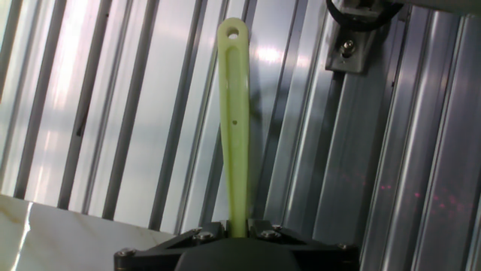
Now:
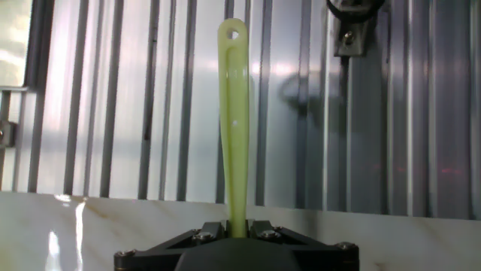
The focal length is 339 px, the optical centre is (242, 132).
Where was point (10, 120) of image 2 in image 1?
out of view
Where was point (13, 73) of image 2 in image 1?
out of view
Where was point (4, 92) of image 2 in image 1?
out of view
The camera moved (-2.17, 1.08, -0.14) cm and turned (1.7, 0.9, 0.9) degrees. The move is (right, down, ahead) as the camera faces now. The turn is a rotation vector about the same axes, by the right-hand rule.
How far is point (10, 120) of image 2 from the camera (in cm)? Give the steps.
Match in image 1: out of view, so can't triangulate
Depth by eye ≈ 36.8 cm
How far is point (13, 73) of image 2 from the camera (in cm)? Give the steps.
Match in image 1: out of view, so can't triangulate
Depth by eye ≈ 35.7 cm
